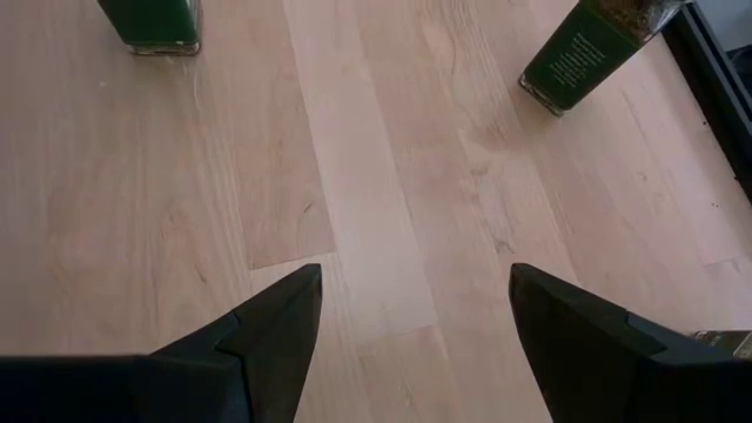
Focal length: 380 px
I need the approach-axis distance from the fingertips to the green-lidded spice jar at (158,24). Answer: The green-lidded spice jar at (158,24) is 136 mm ahead.
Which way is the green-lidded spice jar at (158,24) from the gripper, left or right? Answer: Left.
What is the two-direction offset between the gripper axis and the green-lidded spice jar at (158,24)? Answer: The in-plane displacement from the gripper axis to the green-lidded spice jar at (158,24) amounts to 132 mm to the left and 81 mm up.
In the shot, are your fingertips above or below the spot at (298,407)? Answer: The fingertips appear above the spot at (298,407) in the shot.
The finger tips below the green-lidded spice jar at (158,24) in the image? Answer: Yes.
